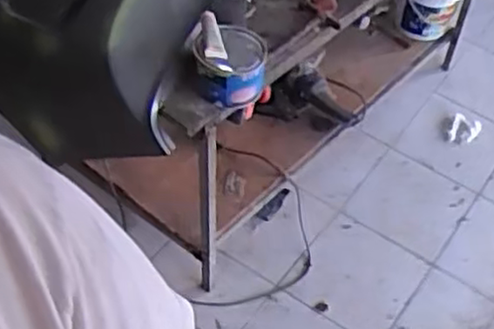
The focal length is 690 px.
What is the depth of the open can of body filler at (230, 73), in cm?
129.2
